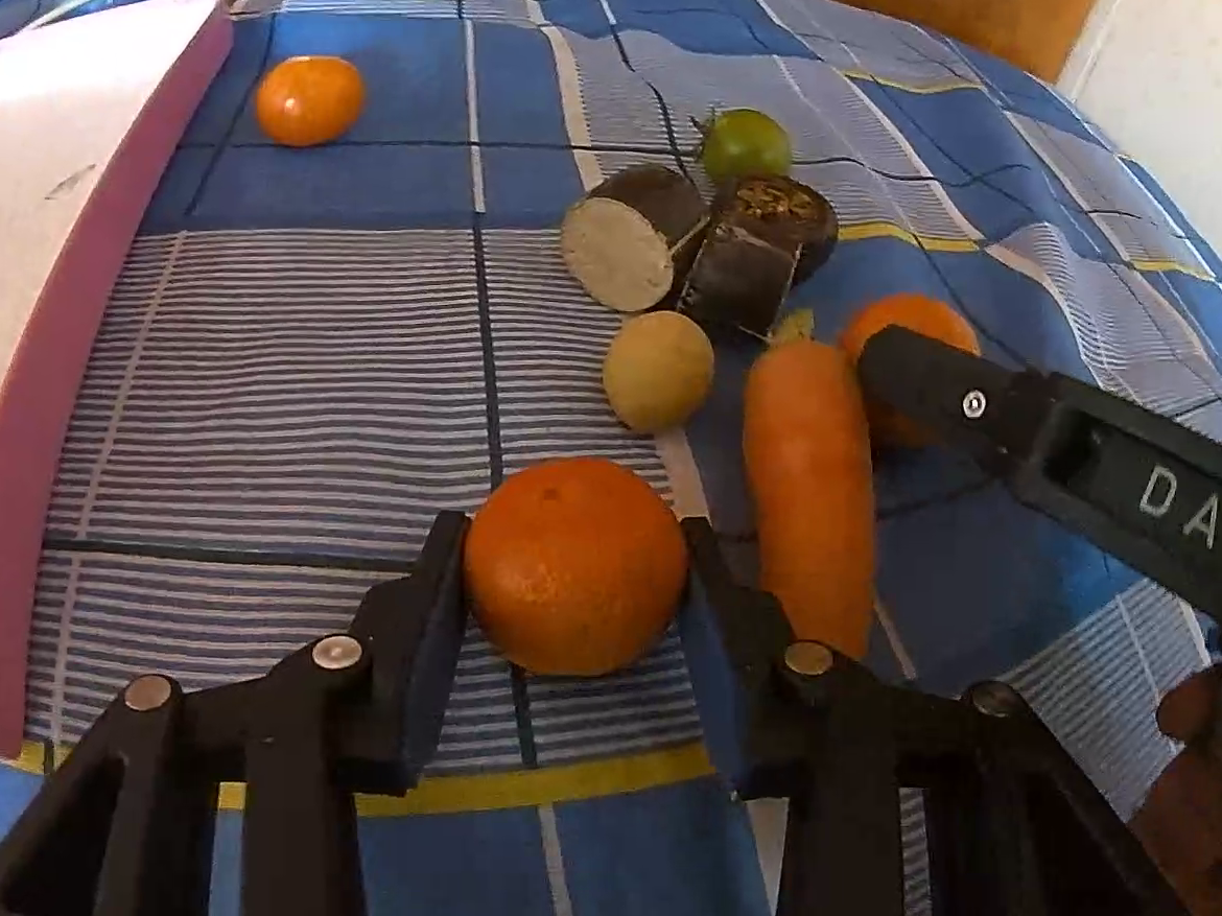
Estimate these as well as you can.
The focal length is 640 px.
Is the large orange or the carrot the nearer one?
the large orange

Need depth of the green fruit located at (745, 141) from the camera.
206 mm

In the real world, how wide is the beige round fruit located at (659, 369)?
25 mm

Estimate, in the real 3D scene, the distance from the beige round fruit located at (659, 369) to the carrot located at (811, 484).
41 mm

